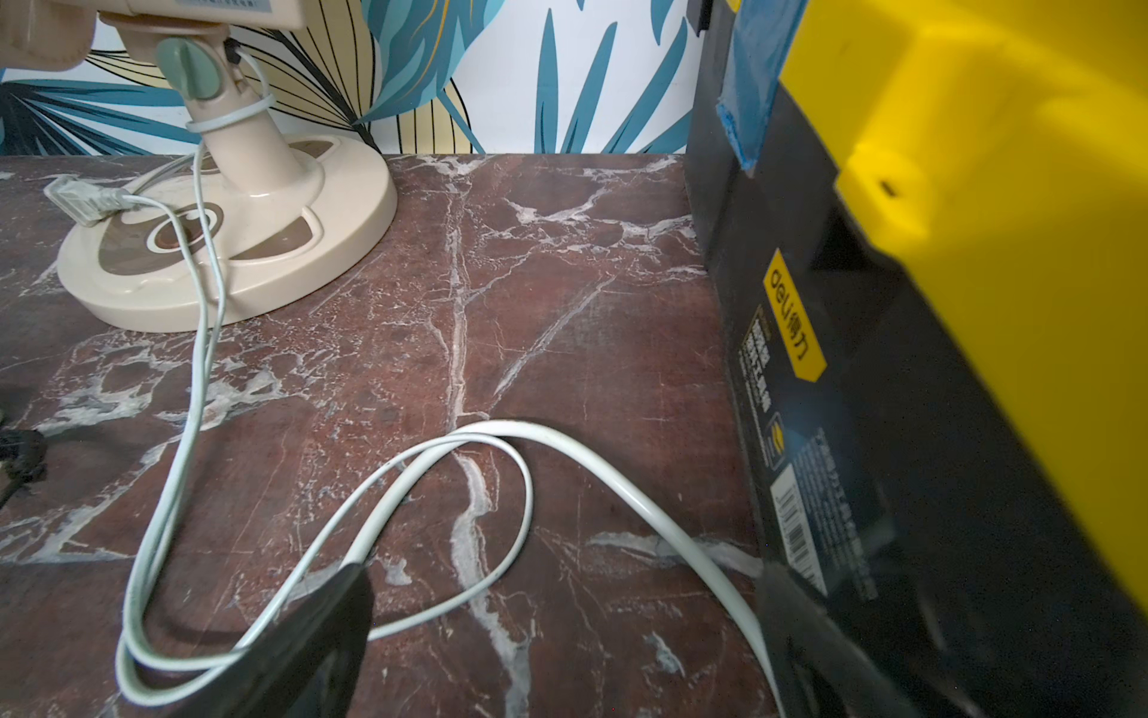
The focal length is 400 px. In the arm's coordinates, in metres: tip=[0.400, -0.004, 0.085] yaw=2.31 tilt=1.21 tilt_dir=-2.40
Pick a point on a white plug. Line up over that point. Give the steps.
White plug: pixel (89, 203)
Where the gripper would land: (569, 645)
Gap right in the picture ≈ -0.334 m
Gap up in the picture ≈ 0.232 m
Picture right, in the arm's axes = (cos(yaw), sin(yaw)) = (cos(2.31), sin(2.31)) = (-0.674, 0.739)
Picture up, in the arm's axes = (-sin(yaw), cos(yaw)) = (-0.739, -0.674)
Move = gap right · picture right + gap up · picture up = -0.334 · (-0.674, 0.739) + 0.232 · (-0.739, -0.674) = (0.054, -0.403) m
Target = tip + move = (0.400, -0.004) + (0.054, -0.403) = (0.454, -0.407) m
Distance to move = √(0.054² + (-0.403)²) = 0.407 m
Lined up before moving (within 0.02 m)? 0.407 ≥ 0.02, so no
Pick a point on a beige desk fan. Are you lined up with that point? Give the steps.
Beige desk fan: pixel (301, 192)
Where the gripper would land: (569, 645)
Gap right in the picture ≈ -0.193 m
Gap up in the picture ≈ 0.249 m
Picture right, in the arm's axes = (cos(yaw), sin(yaw)) = (cos(2.31), sin(2.31)) = (-0.674, 0.739)
Picture up, in the arm's axes = (-sin(yaw), cos(yaw)) = (-0.739, -0.674)
Move = gap right · picture right + gap up · picture up = -0.193 · (-0.674, 0.739) + 0.249 · (-0.739, -0.674) = (-0.054, -0.310) m
Target = tip + move = (0.400, -0.004) + (-0.054, -0.310) = (0.346, -0.314) m
Distance to move = √((-0.054)² + (-0.310)²) = 0.315 m
Lined up (within 0.02 m)? 0.315 ≥ 0.02, so no
